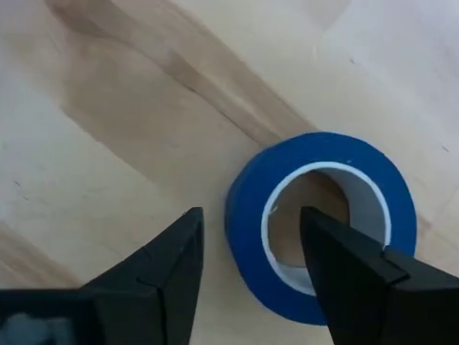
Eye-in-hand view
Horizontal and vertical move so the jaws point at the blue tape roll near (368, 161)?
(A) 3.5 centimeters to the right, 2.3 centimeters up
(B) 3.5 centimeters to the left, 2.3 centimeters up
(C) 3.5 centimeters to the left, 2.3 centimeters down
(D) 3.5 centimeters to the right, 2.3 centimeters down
A
